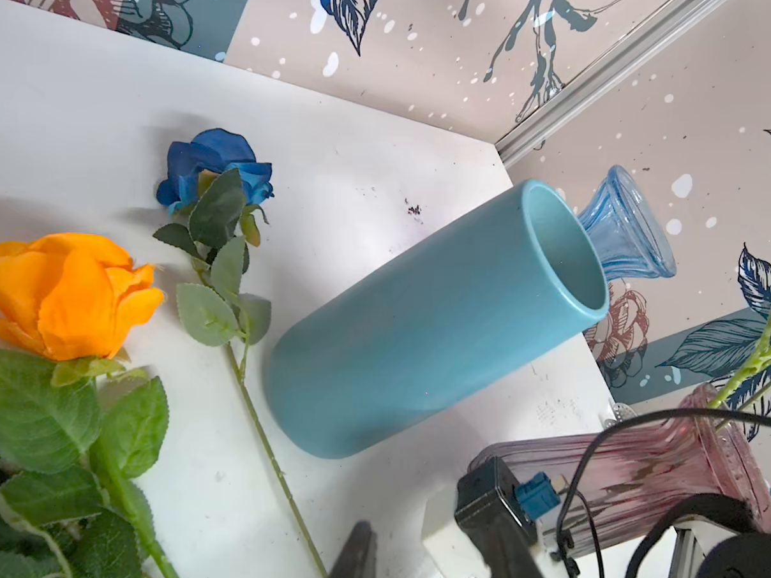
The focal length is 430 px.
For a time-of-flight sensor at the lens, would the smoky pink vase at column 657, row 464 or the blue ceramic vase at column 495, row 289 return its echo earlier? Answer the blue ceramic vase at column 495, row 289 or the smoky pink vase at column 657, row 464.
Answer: The blue ceramic vase.
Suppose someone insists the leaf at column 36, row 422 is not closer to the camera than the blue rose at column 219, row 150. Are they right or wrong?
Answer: Wrong.
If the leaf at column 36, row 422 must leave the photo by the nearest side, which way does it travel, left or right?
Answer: Left.
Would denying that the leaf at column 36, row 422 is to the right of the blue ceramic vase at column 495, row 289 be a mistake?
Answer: No.
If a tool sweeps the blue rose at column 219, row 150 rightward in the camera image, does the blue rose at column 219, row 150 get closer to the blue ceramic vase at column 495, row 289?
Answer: Yes.
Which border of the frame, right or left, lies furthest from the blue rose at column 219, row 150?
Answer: Right.
